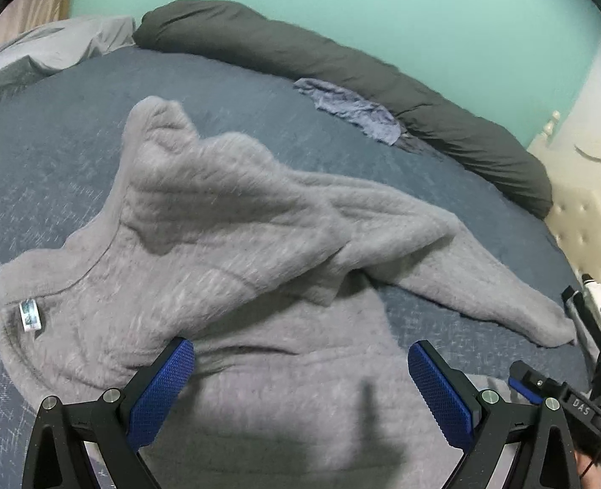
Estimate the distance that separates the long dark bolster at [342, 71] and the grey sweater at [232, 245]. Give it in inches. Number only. 29.6
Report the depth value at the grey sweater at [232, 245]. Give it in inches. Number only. 5.4
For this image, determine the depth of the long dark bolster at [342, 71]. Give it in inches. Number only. 25.7
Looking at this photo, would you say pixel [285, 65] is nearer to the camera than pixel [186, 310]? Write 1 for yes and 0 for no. 0
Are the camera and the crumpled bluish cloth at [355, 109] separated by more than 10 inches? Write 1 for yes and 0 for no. 1
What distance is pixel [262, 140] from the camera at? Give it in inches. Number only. 13.8
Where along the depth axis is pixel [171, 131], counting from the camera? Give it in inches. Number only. 5.5
